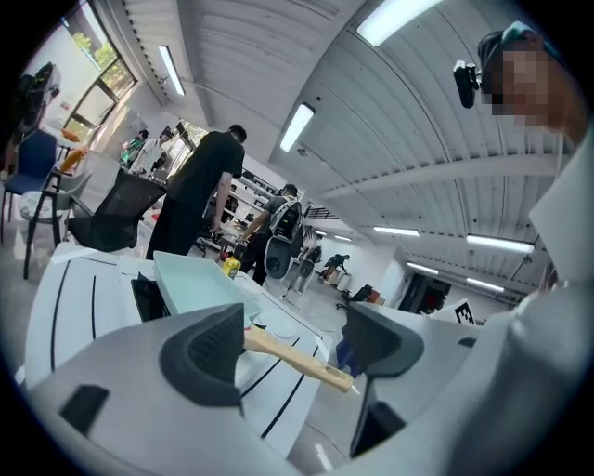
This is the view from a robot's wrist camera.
- point [295, 158] distance from point [250, 196] (m): 1.46
- z offset point [319, 146] from point [281, 327] (m): 1.87
- point [404, 278] range from camera (m): 4.53
- distance camera to point [395, 278] (m): 4.37
- measured distance point [395, 278] to point [379, 125] (m): 4.90
